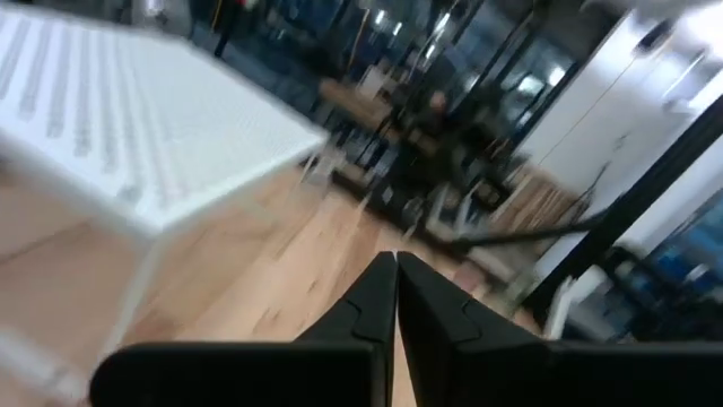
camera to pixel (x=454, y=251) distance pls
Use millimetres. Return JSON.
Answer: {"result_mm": 872}
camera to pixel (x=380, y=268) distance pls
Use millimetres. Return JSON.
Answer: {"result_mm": 92}
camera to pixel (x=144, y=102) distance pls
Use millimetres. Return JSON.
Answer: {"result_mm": 280}
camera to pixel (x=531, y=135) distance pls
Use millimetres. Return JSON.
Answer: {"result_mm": 3814}
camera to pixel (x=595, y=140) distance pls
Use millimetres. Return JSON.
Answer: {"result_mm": 3682}
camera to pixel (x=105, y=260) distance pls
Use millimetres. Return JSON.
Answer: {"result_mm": 318}
